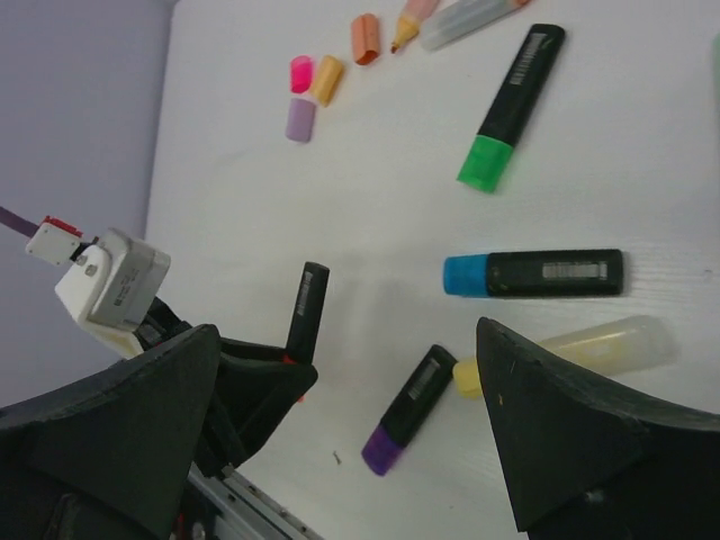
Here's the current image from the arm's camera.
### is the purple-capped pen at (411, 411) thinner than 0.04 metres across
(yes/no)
Yes

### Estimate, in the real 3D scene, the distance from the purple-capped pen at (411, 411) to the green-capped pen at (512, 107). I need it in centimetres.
21 centimetres

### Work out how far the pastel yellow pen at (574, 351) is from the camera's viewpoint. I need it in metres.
0.23 metres

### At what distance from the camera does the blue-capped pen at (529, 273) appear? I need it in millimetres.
253 millimetres

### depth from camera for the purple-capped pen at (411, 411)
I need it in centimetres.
31 centimetres

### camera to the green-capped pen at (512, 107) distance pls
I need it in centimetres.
27 centimetres

